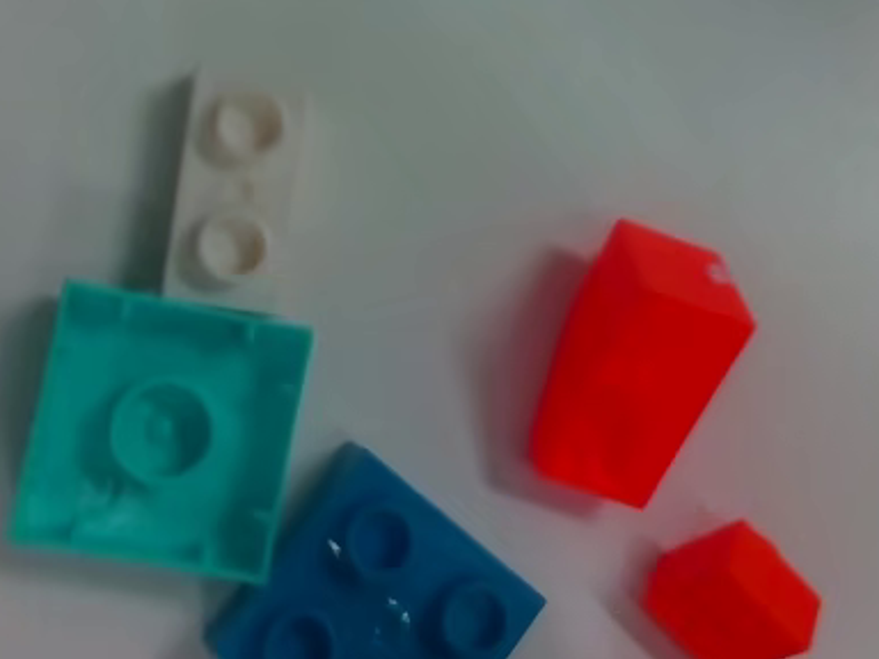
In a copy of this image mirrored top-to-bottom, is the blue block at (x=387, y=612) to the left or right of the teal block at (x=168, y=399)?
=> right
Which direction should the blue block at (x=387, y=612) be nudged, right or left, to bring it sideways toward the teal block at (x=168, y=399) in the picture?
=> left
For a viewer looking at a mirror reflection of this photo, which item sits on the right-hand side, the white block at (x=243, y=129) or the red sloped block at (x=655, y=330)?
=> the white block
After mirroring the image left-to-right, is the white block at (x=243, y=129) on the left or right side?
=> right
